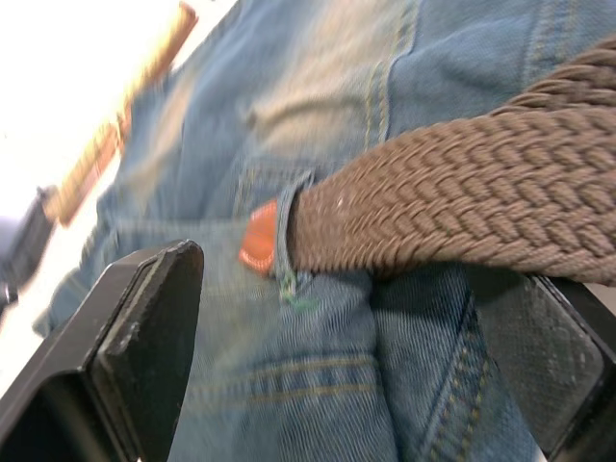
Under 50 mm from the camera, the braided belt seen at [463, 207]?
no

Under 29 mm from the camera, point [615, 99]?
no

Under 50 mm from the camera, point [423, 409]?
no

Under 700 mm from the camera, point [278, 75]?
yes

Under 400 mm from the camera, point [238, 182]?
yes

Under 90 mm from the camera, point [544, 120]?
yes

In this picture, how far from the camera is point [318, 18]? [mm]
Roughly 267 mm from the viewpoint.

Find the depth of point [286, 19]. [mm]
That's 300 mm.

